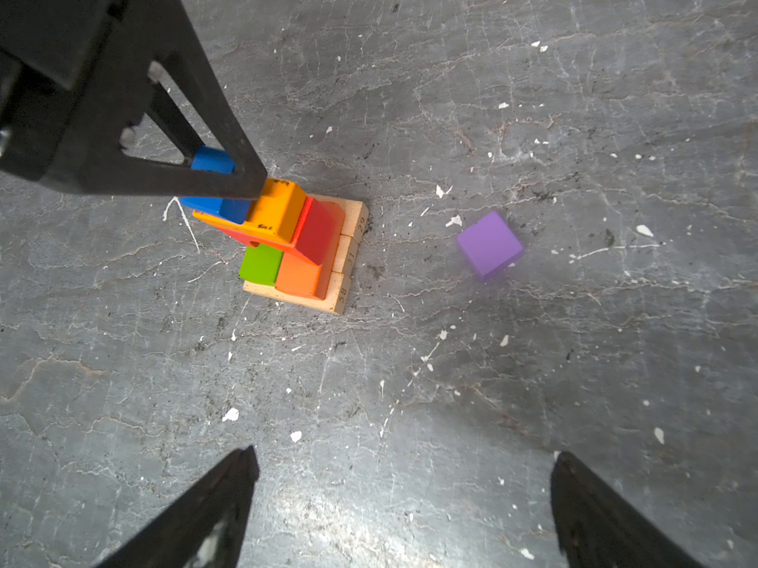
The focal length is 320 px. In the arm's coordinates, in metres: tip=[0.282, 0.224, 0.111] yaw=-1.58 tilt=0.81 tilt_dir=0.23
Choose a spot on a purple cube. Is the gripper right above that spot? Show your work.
Purple cube: at (489, 244)
Where the gripper would land: (441, 428)
Error right in the image ≈ 0.035 m
Error up in the image ≈ 0.098 m
Image right, in the arm's axes = (cos(yaw), sin(yaw)) = (cos(-1.58), sin(-1.58)) = (-0.009, -1.000)
Image up, in the arm's axes = (-sin(yaw), cos(yaw)) = (1.000, -0.009)
Move = error right × image right + error up × image up = 0.035 × (-0.009, -1.000) + 0.098 × (1.000, -0.009) = (0.098, -0.036) m
Goal = tip + move = (0.282, 0.224) + (0.098, -0.036) = (0.380, 0.188) m
Distance to move = √(0.098² + (-0.036)²) = 0.104 m
Lined up (within 0.02 m)? 0.104 ≥ 0.02, so no
